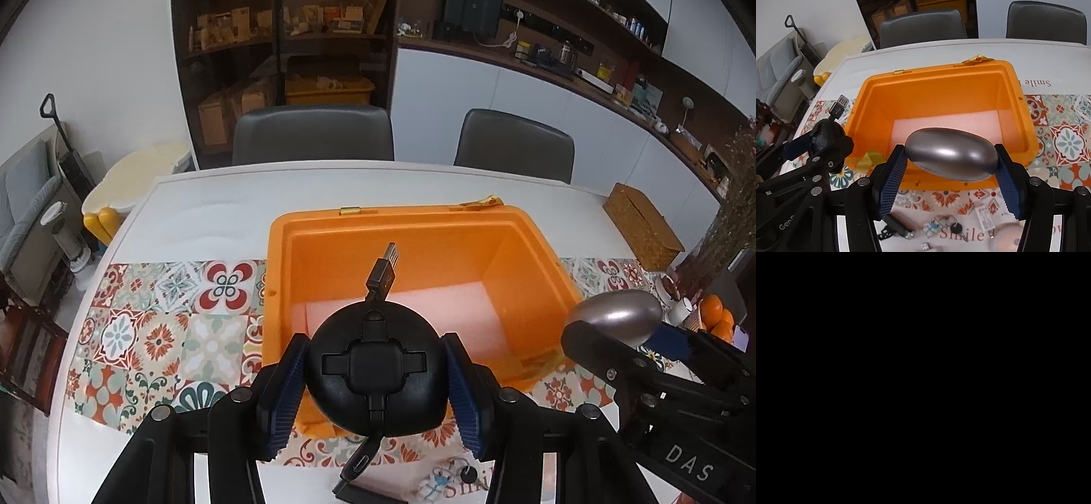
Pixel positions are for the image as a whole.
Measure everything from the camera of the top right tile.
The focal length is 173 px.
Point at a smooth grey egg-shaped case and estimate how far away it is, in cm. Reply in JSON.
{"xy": [950, 154], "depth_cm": 9.0}
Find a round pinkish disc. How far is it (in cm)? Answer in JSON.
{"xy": [1005, 244], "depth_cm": 19.9}
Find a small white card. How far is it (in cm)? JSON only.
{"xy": [984, 216], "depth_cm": 23.6}
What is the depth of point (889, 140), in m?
0.384
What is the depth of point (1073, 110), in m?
0.373
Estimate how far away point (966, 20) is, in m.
1.164
